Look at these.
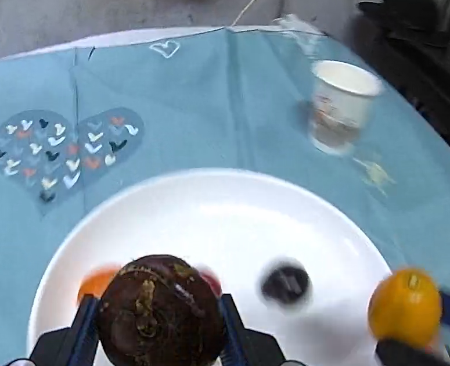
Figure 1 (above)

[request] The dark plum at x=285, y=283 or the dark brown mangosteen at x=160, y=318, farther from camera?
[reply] The more distant is the dark plum.
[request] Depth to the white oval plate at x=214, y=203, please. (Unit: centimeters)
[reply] 28.4 cm from the camera.
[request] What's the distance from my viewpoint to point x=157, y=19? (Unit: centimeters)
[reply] About 95.1 cm from the camera.
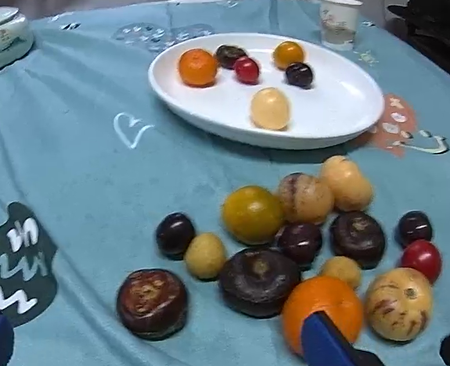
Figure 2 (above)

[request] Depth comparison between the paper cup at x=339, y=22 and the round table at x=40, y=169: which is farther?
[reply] The paper cup, I'd say.
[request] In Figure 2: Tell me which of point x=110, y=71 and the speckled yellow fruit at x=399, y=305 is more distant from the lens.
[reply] Point x=110, y=71.
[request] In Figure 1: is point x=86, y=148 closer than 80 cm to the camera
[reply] Yes
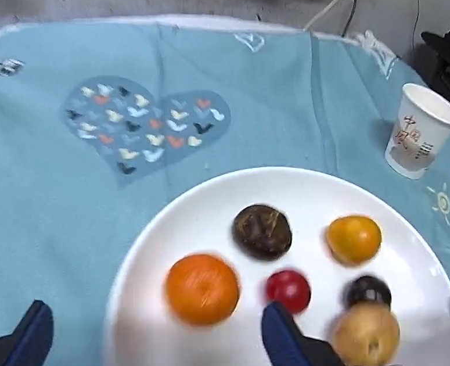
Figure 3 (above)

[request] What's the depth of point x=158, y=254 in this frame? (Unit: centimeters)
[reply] 21.3 cm, roughly.
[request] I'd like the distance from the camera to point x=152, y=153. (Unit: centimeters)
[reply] Its depth is about 30.8 cm.
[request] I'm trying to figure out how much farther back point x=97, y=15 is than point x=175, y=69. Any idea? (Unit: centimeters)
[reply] My estimate is 48.0 cm.
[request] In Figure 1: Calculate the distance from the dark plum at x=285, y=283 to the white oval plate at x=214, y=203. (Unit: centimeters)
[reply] ~8.7 cm
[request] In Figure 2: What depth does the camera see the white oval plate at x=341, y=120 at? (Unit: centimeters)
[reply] That's 36.1 cm.
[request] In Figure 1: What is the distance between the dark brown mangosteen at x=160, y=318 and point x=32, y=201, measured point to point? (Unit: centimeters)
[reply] Roughly 23.5 cm.
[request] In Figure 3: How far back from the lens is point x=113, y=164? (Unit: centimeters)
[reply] The camera is 28.7 cm from point x=113, y=164.
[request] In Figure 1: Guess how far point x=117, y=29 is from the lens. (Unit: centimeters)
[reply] It's 92.7 cm away.
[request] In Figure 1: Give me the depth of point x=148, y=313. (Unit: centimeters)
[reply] The depth is 9.7 cm.
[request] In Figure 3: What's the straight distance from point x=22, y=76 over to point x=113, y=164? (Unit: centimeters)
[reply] Somewhere around 17.3 cm.
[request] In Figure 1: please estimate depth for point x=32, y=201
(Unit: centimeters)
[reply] 27.8 cm from the camera.
